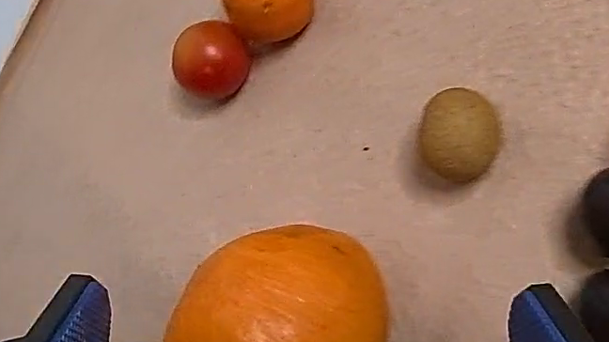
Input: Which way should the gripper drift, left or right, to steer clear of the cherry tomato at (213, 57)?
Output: right
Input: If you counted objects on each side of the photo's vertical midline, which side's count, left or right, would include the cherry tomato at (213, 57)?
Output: left
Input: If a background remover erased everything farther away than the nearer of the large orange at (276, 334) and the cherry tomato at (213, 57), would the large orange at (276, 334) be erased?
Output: no
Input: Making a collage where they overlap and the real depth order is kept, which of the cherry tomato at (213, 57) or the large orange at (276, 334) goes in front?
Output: the large orange
